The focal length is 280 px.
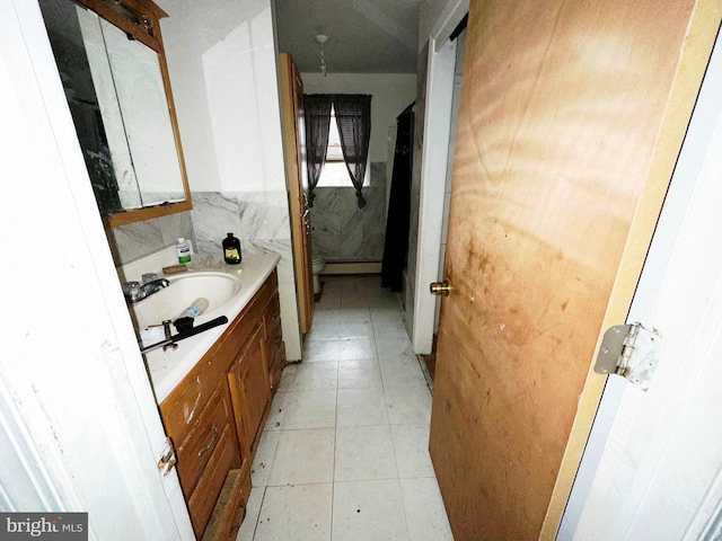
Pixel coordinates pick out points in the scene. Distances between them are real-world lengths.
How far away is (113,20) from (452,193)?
1460 millimetres

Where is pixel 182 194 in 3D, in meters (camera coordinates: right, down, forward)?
(-0.97, -0.41, 1.51)

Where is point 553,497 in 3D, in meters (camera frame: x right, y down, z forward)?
(0.37, 0.43, 0.53)

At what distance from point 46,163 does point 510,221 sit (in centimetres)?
76

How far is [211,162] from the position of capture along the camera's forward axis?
5.21 feet

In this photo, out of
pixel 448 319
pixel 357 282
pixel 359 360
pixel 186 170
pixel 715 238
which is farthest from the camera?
pixel 357 282

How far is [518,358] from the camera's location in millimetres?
614

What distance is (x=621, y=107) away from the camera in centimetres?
39

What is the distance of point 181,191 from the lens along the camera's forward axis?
1.50 metres

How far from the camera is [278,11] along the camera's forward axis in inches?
76.0

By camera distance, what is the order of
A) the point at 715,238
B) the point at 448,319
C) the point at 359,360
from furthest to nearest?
the point at 359,360, the point at 448,319, the point at 715,238

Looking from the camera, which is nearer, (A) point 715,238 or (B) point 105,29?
(A) point 715,238

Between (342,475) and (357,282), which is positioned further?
(357,282)

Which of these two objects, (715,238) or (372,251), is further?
(372,251)

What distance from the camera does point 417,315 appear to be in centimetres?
207

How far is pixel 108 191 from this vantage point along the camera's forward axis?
3.54 feet

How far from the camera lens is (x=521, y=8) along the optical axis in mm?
574

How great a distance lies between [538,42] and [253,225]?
1550 millimetres

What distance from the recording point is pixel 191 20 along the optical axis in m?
1.40

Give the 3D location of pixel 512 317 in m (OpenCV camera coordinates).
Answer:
(0.34, 0.11, 0.63)

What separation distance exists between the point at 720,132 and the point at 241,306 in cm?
115

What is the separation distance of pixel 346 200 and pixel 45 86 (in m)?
3.30

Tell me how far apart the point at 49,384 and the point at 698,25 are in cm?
83
